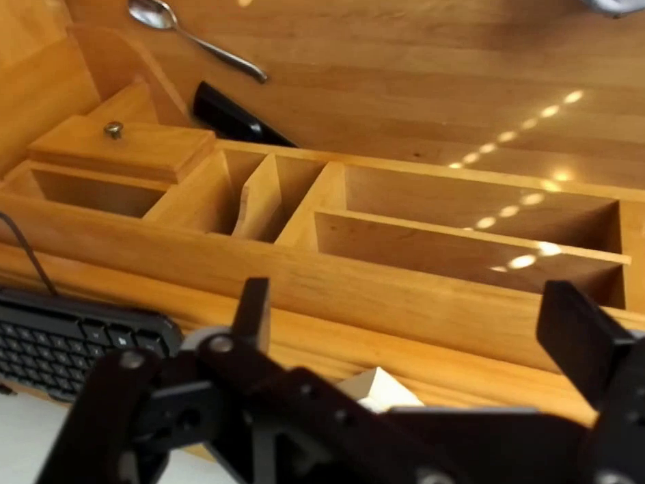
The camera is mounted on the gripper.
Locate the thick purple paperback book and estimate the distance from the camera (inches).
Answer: This photo doesn't show any thick purple paperback book.
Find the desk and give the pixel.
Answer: (400,85)
